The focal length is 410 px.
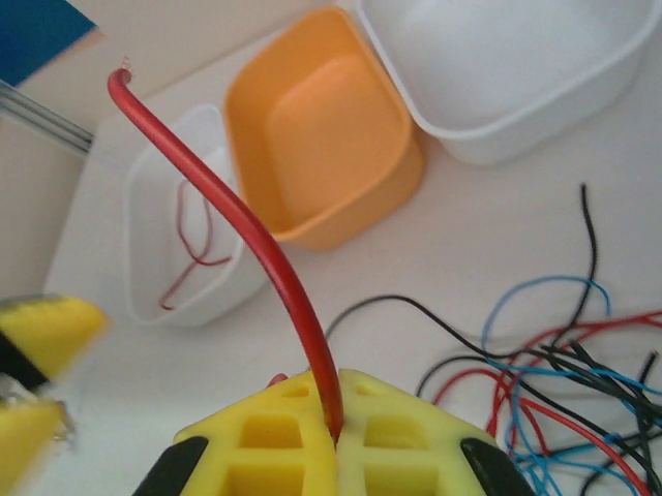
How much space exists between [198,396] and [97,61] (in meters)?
0.56

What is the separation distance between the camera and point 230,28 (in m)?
0.57

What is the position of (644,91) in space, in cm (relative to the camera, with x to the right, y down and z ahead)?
(22.3, -11.0, 28.4)

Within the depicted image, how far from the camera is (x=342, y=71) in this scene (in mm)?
451

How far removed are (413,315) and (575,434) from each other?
127 mm

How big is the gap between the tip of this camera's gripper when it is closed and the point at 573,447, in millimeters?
214

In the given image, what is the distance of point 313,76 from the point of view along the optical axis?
1.537ft

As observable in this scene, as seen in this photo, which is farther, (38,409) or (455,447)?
(38,409)

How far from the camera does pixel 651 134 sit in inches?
10.71

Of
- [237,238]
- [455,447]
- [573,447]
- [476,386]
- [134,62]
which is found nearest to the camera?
[455,447]

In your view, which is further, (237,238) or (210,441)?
(237,238)

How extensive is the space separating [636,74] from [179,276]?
1.532ft

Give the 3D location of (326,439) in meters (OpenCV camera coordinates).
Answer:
(0.000, 0.030, 0.064)

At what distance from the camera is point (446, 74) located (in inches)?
14.86

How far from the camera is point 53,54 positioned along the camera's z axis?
2.069ft

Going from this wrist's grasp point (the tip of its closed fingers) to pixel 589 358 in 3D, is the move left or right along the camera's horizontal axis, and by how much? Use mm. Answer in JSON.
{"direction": "right", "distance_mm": 148}

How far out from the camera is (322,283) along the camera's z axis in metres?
0.37

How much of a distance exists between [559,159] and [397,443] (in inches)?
11.57

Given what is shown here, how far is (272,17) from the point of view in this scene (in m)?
0.55

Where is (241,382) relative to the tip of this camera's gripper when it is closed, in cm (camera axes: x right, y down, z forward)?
(-8.4, 9.4, 28.9)

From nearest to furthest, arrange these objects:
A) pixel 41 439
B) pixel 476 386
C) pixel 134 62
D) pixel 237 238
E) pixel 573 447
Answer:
pixel 41 439 → pixel 573 447 → pixel 476 386 → pixel 237 238 → pixel 134 62

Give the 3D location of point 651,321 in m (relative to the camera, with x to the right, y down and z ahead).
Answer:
(0.189, 0.043, 0.235)

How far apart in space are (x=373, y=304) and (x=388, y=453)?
28.0cm

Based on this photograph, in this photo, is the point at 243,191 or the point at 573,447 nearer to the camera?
the point at 573,447

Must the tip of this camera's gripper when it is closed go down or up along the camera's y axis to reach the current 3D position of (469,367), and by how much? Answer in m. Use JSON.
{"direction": "down", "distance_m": 0.050}

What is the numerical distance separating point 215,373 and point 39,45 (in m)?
0.59

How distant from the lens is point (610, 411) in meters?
0.23
